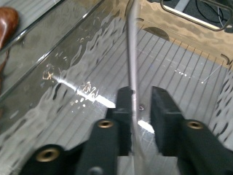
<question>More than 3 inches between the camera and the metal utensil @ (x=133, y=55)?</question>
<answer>yes</answer>
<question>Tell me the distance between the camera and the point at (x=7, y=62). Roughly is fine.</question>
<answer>5 inches</answer>
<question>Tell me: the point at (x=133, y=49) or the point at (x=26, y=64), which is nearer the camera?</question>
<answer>the point at (x=26, y=64)</answer>
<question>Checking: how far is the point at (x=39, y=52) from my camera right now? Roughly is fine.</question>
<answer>6 inches</answer>
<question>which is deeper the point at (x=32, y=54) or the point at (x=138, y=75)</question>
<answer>the point at (x=138, y=75)</answer>
